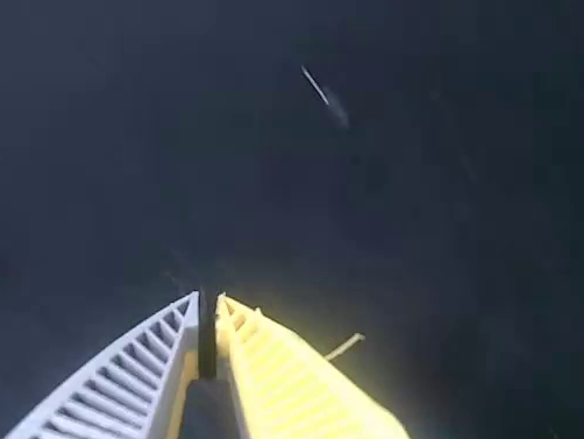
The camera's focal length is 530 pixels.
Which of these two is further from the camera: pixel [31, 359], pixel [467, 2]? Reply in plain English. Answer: Pixel [467, 2] lies farther out.
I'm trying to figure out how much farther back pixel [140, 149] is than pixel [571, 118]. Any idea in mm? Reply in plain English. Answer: About 54 mm.
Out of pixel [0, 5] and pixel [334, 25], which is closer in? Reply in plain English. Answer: The closer one is pixel [334, 25].
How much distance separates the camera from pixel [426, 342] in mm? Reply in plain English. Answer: 192 mm, roughly.
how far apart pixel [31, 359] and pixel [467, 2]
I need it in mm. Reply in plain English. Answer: Around 266 mm.
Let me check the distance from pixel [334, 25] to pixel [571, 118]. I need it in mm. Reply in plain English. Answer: It's about 127 mm.
